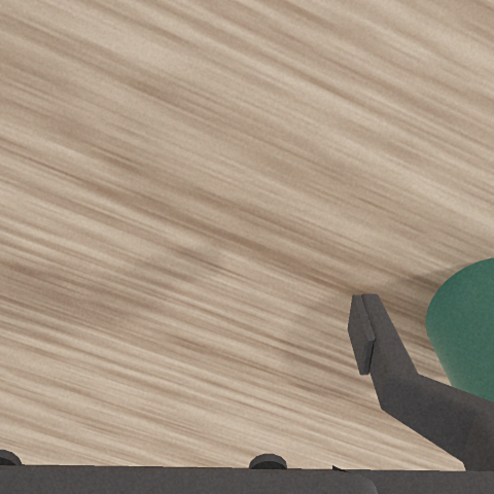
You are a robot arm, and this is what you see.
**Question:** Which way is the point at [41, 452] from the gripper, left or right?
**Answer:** Left

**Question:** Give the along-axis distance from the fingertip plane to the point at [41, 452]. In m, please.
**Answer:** Approximately 0.038 m

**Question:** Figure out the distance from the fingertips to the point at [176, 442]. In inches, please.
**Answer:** Approximately 3.6 in

